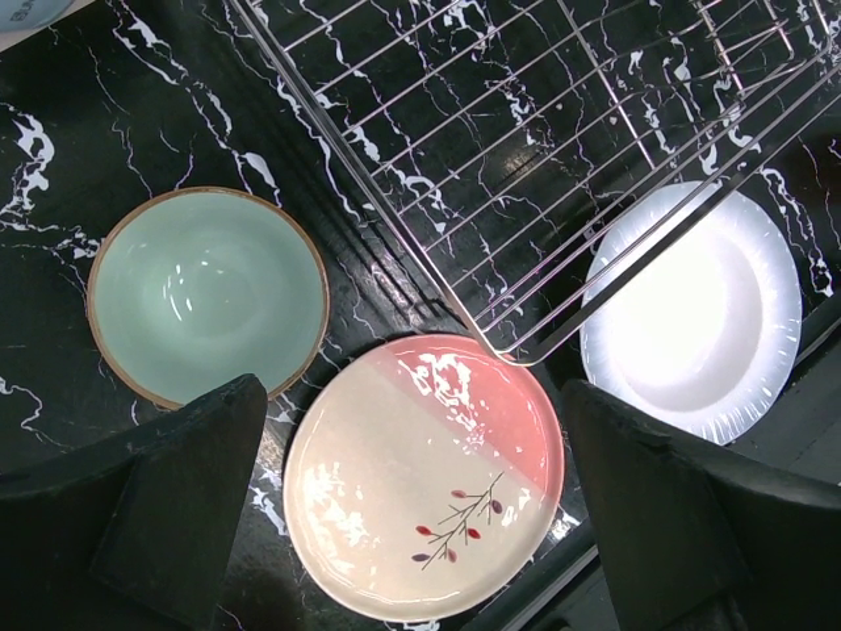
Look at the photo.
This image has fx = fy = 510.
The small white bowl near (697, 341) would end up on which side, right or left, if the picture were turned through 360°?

right

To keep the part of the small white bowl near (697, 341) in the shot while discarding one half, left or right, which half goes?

left

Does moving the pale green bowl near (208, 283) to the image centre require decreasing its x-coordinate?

no

